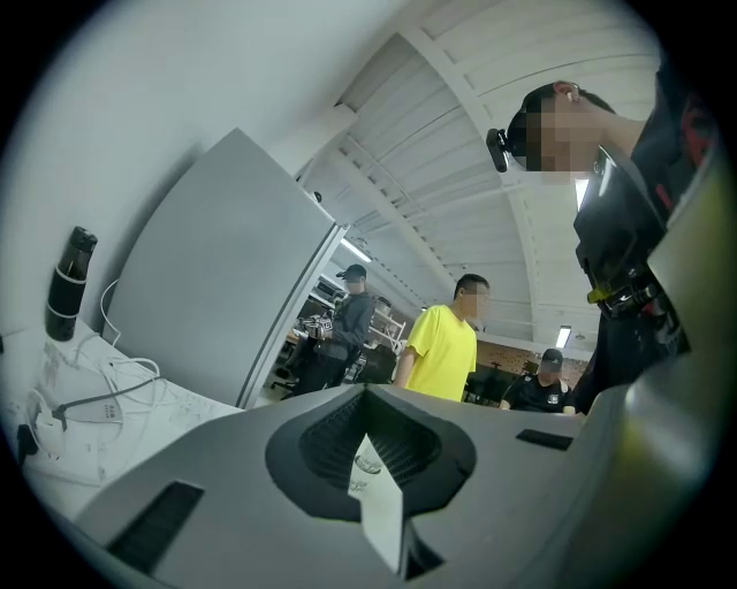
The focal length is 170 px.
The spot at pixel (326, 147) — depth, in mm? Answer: 1292 mm
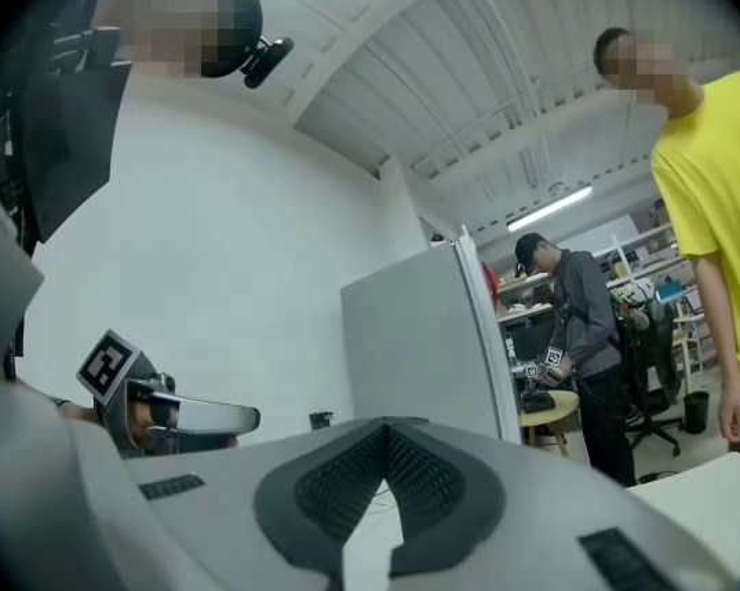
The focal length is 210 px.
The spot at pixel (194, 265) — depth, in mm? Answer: 634 mm
